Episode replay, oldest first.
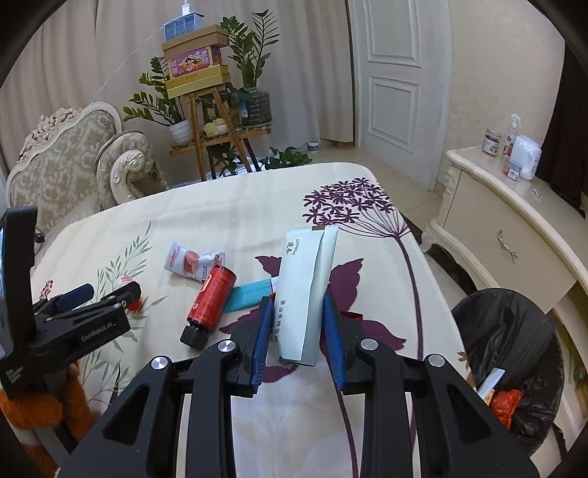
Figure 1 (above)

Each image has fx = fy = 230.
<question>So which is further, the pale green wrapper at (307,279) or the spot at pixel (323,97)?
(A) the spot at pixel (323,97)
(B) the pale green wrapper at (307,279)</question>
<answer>(A)</answer>
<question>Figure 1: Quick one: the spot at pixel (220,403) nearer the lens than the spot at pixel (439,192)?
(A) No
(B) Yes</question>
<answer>(B)</answer>
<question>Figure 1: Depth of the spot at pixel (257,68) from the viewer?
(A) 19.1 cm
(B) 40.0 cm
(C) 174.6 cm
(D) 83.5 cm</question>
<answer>(D)</answer>
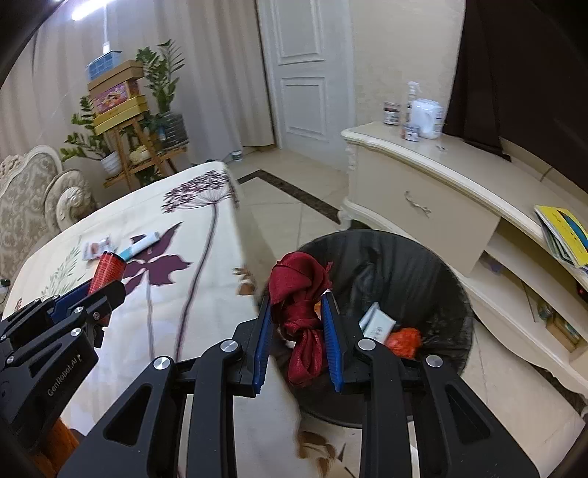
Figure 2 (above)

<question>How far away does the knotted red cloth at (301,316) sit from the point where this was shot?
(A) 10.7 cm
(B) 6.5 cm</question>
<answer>(A)</answer>
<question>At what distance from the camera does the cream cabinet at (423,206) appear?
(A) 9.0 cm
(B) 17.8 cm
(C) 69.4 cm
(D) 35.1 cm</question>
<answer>(C)</answer>
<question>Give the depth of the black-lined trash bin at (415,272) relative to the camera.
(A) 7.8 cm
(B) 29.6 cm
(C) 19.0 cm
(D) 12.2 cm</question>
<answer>(B)</answer>
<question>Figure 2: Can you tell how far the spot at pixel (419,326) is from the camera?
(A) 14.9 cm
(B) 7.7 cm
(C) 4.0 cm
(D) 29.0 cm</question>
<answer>(D)</answer>
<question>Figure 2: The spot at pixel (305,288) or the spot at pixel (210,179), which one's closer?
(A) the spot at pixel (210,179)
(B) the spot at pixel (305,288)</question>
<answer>(B)</answer>
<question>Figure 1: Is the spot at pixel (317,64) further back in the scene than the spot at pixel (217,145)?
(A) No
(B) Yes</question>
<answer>(B)</answer>
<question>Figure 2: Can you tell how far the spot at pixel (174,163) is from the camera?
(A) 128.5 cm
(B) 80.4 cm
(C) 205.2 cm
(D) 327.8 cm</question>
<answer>(A)</answer>
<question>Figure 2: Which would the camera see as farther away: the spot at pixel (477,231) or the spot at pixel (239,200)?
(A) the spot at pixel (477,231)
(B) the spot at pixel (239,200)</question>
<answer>(A)</answer>
